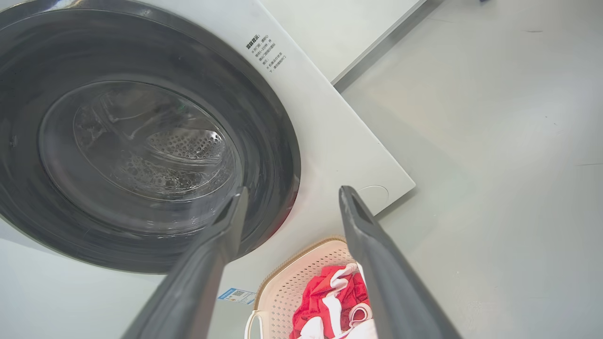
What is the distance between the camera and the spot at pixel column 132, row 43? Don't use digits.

Twenty-seven centimetres.

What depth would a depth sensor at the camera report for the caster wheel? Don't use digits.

Caster wheel not found.

